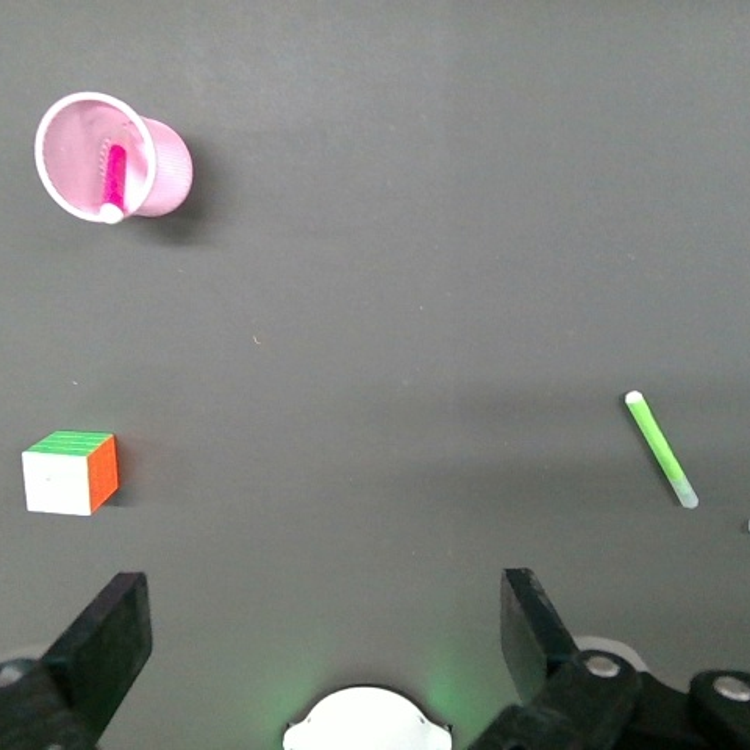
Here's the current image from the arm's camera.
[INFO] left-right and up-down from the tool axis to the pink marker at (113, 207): 0.17 m left and 0.16 m up
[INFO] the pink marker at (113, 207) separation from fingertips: 0.37 m
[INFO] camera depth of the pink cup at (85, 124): 0.46 m
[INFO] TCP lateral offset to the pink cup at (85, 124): 0.21 m left
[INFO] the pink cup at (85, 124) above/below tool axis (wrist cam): 0.23 m up
